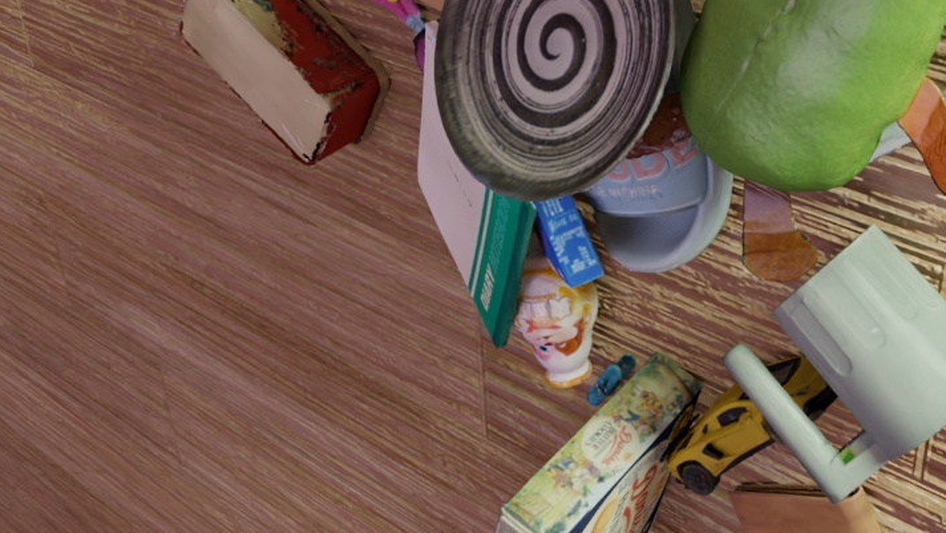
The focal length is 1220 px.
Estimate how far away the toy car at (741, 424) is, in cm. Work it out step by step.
Endpoints: (672, 475), (817, 372)
Physical size ~ 11.3 cm
Apparent size = sqrt((817 - 672)**2 + (475 - 372)**2) = 178 px
Distance from the camera = focal length * physical size / apparent size = 1220 * 11.3 / 178 = 77.4 cm
